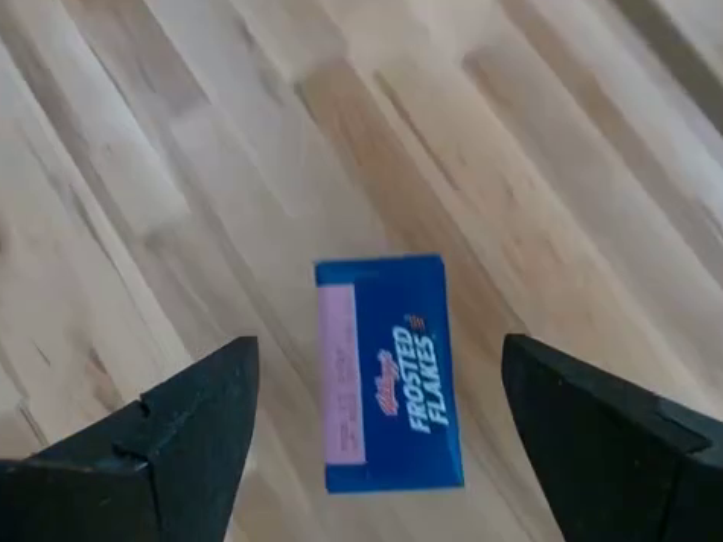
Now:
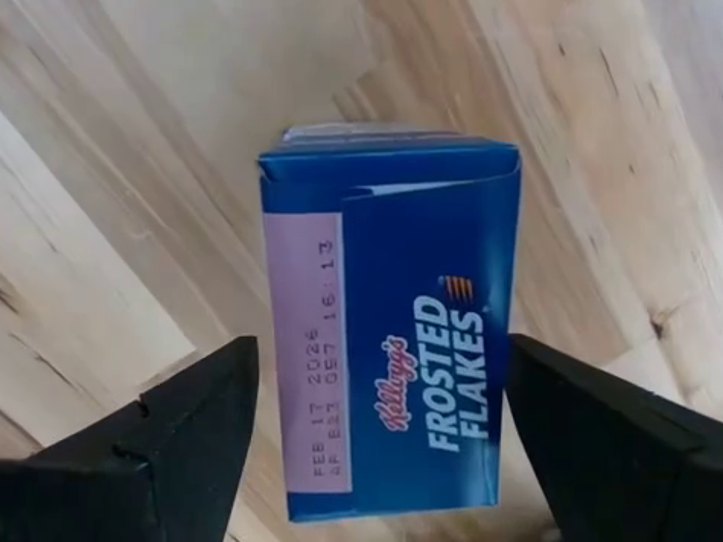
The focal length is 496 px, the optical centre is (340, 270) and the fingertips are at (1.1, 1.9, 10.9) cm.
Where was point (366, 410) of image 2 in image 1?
[370, 400]
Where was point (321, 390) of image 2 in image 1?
[345, 385]
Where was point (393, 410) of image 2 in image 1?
[387, 400]
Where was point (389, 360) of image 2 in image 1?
[382, 366]
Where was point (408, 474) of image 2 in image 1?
[399, 448]
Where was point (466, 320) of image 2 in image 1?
[423, 341]
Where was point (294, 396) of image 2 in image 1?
[328, 389]
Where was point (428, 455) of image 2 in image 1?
[411, 435]
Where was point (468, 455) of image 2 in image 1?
[436, 435]
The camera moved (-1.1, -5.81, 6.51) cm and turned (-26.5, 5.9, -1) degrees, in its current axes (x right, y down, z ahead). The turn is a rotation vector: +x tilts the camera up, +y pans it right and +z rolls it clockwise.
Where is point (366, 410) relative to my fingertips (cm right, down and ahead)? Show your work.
Same point in image 1: (370, 400)
Lens distortion: small
With the camera's turn undone = (370, 400) rotated by (26.5, -5.9, 1) degrees = (318, 166)
Parallax in y = 166 - 410 = -244 px
Pixels from centre = 166 - 270 = -104 px
Depth = (focal length · move down - pixels from centre · move ahead) / parallax = (496 · (-5.81) - (-104) · 6.51) / (-244) = (-2881.76 - (-677.04)) / (-244) = -2204.72 / (-244) = 9.0 cm
Right of the camera = (x - centre x) · depth / focal length = (366 - 340) · 9.0 / 496 = 0.5 cm
Down from the camera = (y - centre y) · depth / focal length = (410 - 270) · 9.0 / 496 = 2.5 cm
Offset = (right, down, depth) - fingertips = (0.5, 2.5, 9.0) - (1.1, 1.9, 10.9) = (-0.6, 0.6, -1.9) cm
Would the fingertips close on that exact spot? yes
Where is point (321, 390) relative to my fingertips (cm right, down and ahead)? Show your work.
Same point in image 1: (345, 385)
Lens distortion: small
With the camera's turn undone = (345, 385) rotated by (26.5, -5.9, 1) degrees = (293, 151)
Parallax in y = 151 - 390 = -239 px
Pixels from centre = 151 - 270 = -119 px
Depth = (focal length · move down - pixels from centre · move ahead) / parallax = (496 · (-5.81) - (-119) · 6.51) / (-239) = (-2881.76 - (-774.69)) / (-239) = -2107.07 / (-239) = 8.8 cm
Right of the camera = (x - centre x) · depth / focal length = (321 - 340) · 8.8 / 496 = -0.3 cm
Down from the camera = (y - centre y) · depth / focal length = (390 - 270) · 8.8 / 496 = 2.1 cm
Offset = (right, down, depth) - fingertips = (-0.3, 2.1, 8.8) - (1.1, 1.9, 10.9) = (-1.4, 0.2, -2.1) cm
Would the fingertips close on that exact spot? yes
